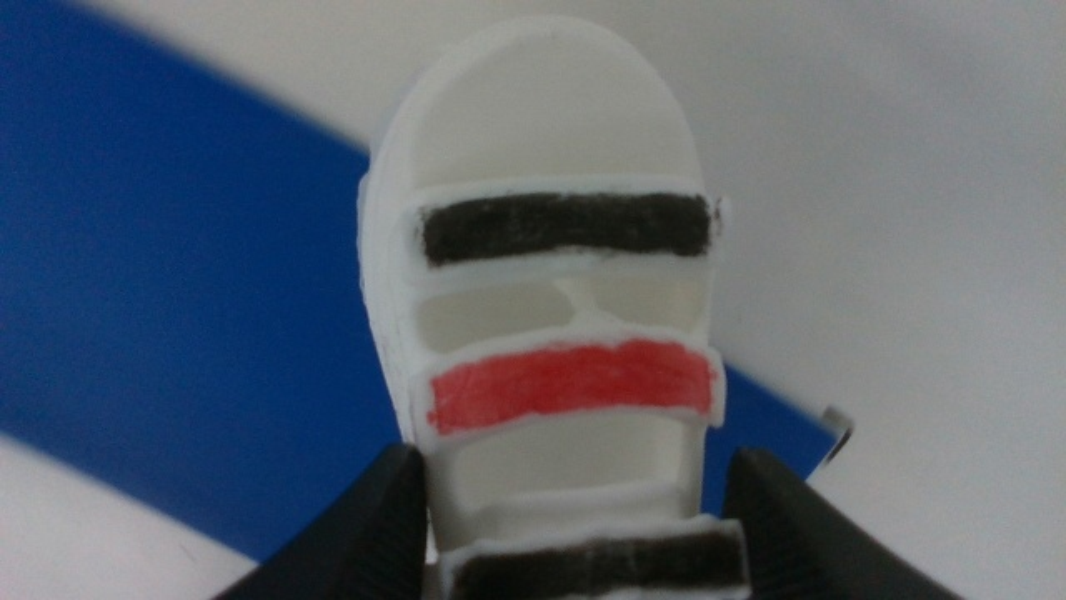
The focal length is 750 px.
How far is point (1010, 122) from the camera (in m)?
0.163
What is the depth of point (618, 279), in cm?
10.1
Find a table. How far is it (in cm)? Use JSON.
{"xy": [900, 200], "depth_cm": 16.8}
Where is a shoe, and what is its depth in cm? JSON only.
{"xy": [550, 335], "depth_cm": 9.9}
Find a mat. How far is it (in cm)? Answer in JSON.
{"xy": [169, 335], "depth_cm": 17.3}
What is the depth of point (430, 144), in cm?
10.7
